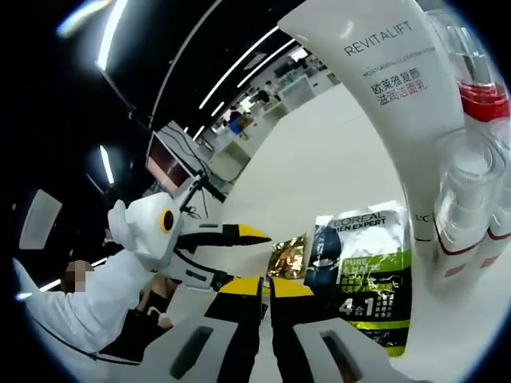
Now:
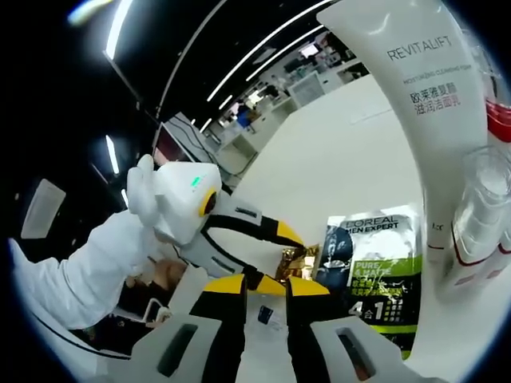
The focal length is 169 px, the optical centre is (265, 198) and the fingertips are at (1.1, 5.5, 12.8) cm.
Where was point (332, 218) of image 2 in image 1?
[320, 217]
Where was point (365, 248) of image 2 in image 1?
[353, 245]
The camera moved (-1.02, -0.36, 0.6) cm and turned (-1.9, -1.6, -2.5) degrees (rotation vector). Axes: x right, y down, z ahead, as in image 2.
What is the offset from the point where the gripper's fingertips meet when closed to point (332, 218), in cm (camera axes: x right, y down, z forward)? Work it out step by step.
Same point in image 1: (320, 217)
Lens distortion: small
With the camera's turn undone = (320, 217) rotated by (1.9, 1.6, 2.5) degrees = (324, 214)
Disparity in x = 324 − 332 = -8 px, too small to triangulate
Depth ≈ 20.9 cm
Right of the camera ≈ 8.8 cm
Down from the camera ≈ 2.6 cm
From the fingertips = (right, down, depth) − fingertips = (8.8, 2.6, 20.9) − (1.1, 5.5, 12.8) = (7.7, -2.9, 8.1) cm
Between the fingers? no
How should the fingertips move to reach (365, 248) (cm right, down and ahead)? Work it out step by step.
Same point in image 1: (353, 245)
Lens distortion: too large to triangulate
Depth ≈ 15.0 cm
Right of the camera ≈ 10.5 cm
Down from the camera ≈ 5.3 cm
From the fingertips = (right, down, depth) − fingertips = (10.5, 5.3, 15.0) − (1.1, 5.5, 12.8) = (9.4, -0.2, 2.2) cm
Between the fingers? no
